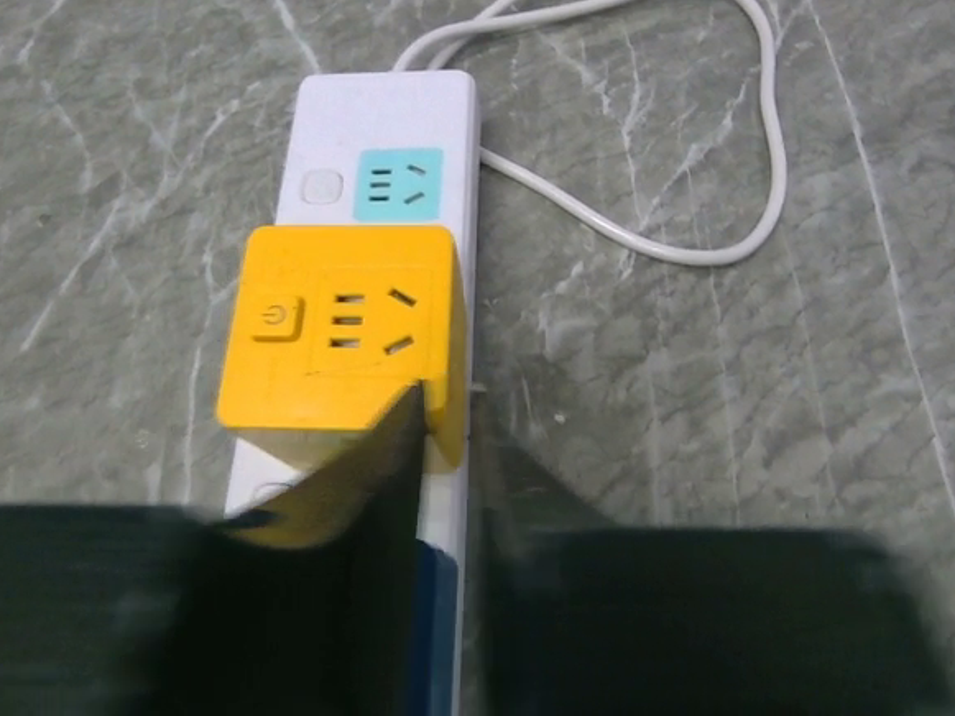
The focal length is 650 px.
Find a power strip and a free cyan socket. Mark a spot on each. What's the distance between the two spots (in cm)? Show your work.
Power strip: pixel (387, 125), depth ≈ 26.9 cm
Free cyan socket: pixel (398, 186), depth ≈ 25.6 cm
Gap in the image plane ≈ 2.9 cm
Depth gap = 26.9 - 25.6 = 1.3 cm
Straight-line distance = √(gap in the image plane² + depth gap²) = √(2.9² + 1.3²) = 3.2 cm
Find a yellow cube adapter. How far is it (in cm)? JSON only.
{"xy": [337, 339], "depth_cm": 16.8}
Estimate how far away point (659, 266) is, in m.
0.274
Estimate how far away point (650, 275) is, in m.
0.272
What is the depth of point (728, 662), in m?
0.029
